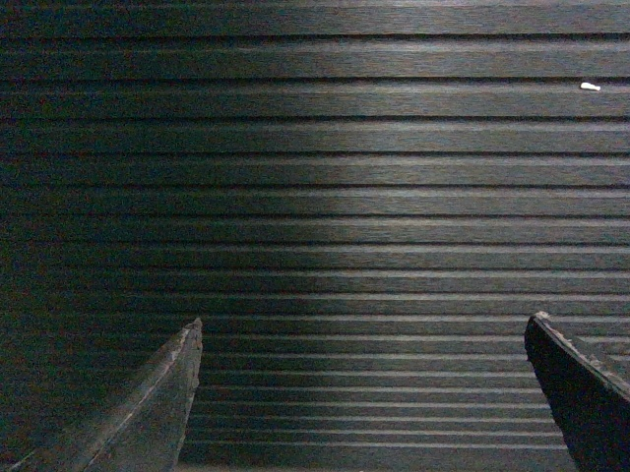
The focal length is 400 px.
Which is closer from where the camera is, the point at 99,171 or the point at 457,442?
the point at 99,171

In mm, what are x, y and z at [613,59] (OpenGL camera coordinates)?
(169, 107, -230)

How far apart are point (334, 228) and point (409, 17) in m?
0.140

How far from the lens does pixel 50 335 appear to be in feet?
1.132

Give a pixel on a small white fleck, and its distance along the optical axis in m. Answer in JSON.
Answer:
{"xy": [590, 87], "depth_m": 0.237}

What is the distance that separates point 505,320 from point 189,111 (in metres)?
0.289

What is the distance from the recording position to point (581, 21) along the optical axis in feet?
0.723

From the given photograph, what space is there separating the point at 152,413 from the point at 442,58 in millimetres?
234

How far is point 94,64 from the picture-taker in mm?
236

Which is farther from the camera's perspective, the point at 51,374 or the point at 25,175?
the point at 51,374

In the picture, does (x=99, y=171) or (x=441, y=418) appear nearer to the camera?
(x=99, y=171)

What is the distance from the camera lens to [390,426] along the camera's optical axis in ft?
1.323

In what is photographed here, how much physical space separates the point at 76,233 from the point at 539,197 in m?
0.338

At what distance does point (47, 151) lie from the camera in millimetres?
264

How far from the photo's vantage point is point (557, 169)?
0.864ft

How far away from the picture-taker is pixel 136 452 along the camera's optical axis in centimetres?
7.0

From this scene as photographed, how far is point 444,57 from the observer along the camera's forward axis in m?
0.231

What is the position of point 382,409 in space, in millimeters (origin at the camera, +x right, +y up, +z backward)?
(58, -164, -389)
